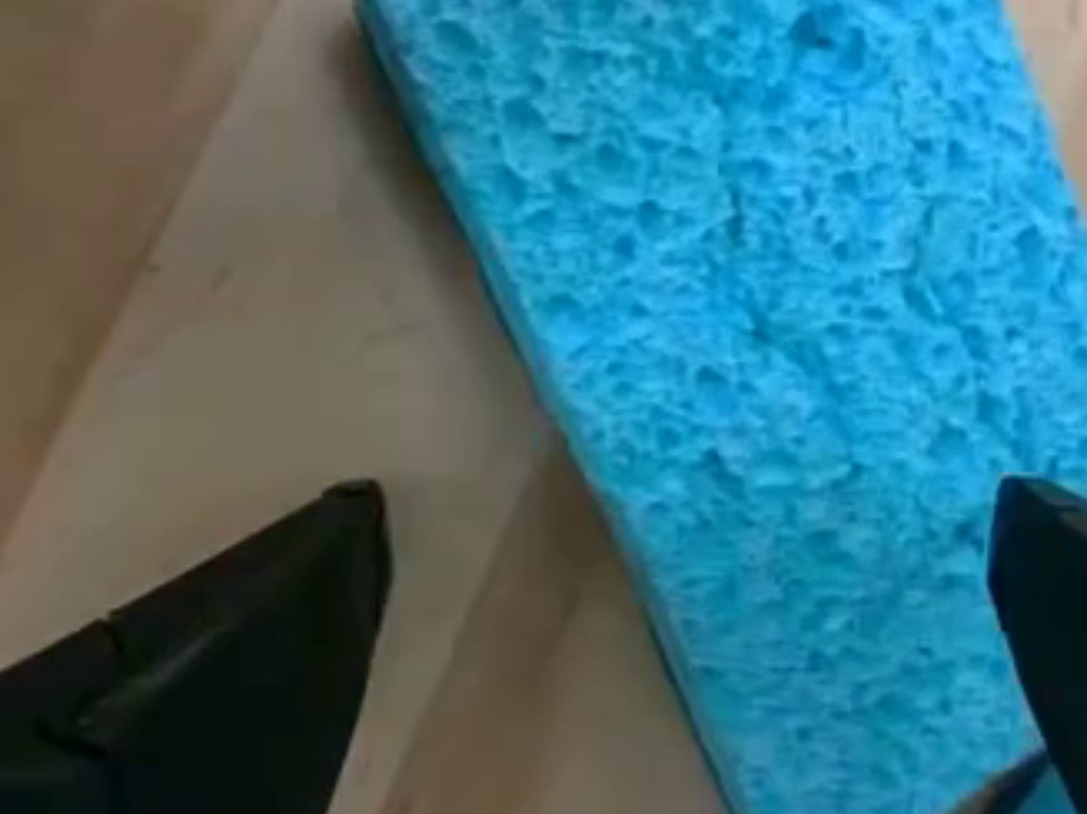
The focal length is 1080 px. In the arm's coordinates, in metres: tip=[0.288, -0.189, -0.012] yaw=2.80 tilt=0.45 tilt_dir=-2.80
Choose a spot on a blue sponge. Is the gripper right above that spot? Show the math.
Blue sponge: at (786, 327)
Where the gripper would land: (694, 523)
Error right in the picture ≈ 0.005 m
Error up in the picture ≈ 0.020 m
Picture right, in the arm's axes = (cos(yaw), sin(yaw)) = (cos(2.80), sin(2.80)) = (-0.942, 0.335)
Picture up, in the arm's axes = (-sin(yaw), cos(yaw)) = (-0.335, -0.942)
Move = error right × picture right + error up × picture up = 0.005 × (-0.942, 0.335) + 0.020 × (-0.335, -0.942) = (-0.011, -0.017) m
Goal = tip + move = (0.288, -0.189) + (-0.011, -0.017) = (0.277, -0.206) m
Distance to move = √((-0.011)² + (-0.017)²) = 0.02025 m
Lined up (within 0.02 m)? 0.02025 ≥ 0.02, so no
